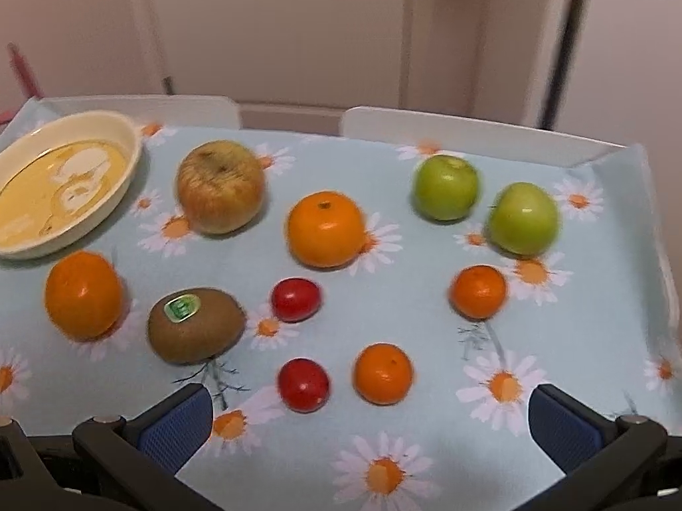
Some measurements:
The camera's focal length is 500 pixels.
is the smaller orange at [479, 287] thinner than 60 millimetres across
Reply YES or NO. YES
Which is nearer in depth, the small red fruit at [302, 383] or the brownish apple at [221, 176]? small red fruit
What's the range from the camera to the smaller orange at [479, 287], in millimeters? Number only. 318
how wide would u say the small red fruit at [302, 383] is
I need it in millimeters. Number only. 33
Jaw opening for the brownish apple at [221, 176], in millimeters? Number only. 67
